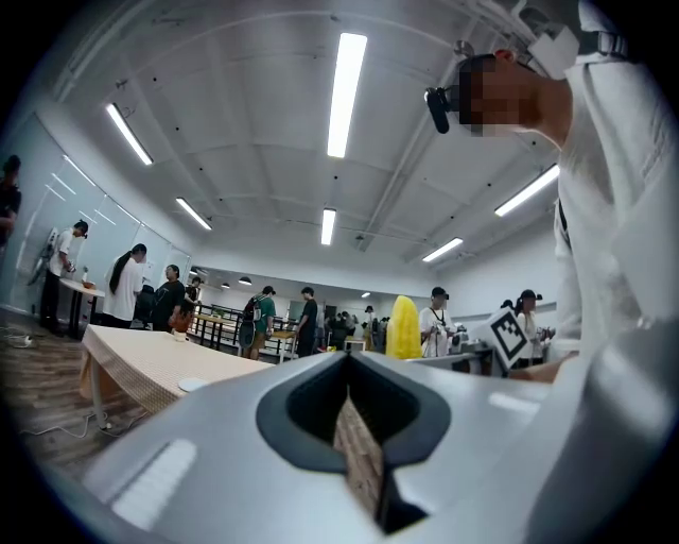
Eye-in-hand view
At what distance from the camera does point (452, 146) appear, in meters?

1.696

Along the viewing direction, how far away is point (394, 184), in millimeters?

2651

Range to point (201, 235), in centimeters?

409.8

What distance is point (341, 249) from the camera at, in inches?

190.2

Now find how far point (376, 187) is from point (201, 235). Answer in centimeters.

534.8

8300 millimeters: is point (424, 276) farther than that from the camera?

Nope.

